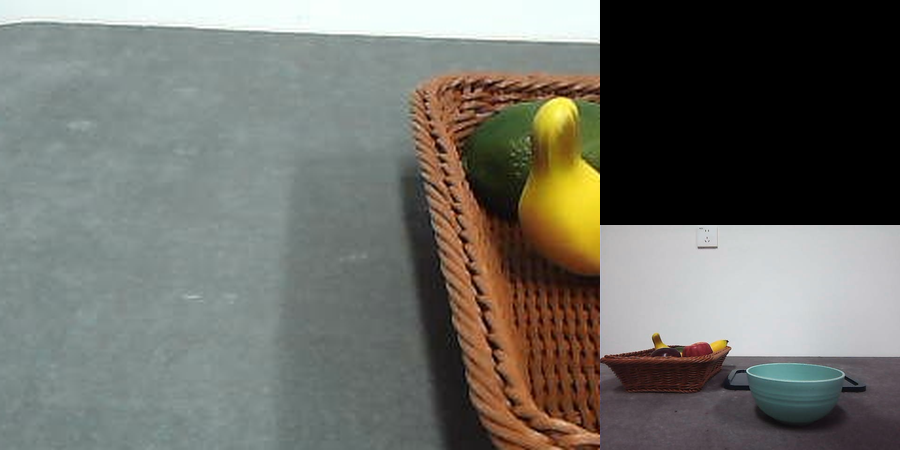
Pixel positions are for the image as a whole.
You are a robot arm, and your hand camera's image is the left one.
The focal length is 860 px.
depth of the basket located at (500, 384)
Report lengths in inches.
9.0 in
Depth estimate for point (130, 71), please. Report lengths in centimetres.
62.4 cm
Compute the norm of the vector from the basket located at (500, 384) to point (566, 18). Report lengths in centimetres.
55.0 cm
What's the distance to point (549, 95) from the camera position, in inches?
17.7 in
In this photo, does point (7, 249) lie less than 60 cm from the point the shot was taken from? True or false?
True
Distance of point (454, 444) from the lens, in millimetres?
294 mm
